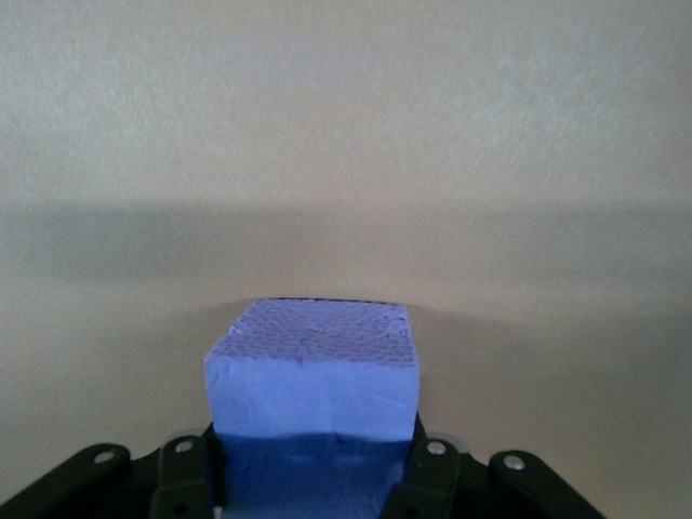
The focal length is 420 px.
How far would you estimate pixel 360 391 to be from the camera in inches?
4.36

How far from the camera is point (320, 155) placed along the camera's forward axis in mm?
156

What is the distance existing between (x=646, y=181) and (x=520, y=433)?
4.45 inches

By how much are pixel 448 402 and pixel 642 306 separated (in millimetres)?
87

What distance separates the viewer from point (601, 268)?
0.534 feet

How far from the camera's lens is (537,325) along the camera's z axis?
0.554 ft

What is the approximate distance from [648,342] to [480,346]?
6.8cm

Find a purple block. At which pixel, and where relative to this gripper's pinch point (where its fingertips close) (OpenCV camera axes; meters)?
(311, 373), offset (0.000, -0.034, -0.054)

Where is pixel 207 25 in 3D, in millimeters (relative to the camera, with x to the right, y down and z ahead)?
(-51, -85, 149)

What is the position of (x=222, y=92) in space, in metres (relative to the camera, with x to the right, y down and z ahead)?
(-0.047, -0.063, 0.153)

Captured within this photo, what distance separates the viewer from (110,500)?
0.102 m

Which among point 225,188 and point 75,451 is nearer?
point 225,188

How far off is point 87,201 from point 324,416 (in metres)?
0.128

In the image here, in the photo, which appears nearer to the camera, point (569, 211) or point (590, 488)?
point (569, 211)

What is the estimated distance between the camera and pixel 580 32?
0.476 feet

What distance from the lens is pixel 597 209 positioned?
0.518 ft

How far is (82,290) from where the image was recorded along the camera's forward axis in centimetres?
17.3

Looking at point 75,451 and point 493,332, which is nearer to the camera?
point 493,332
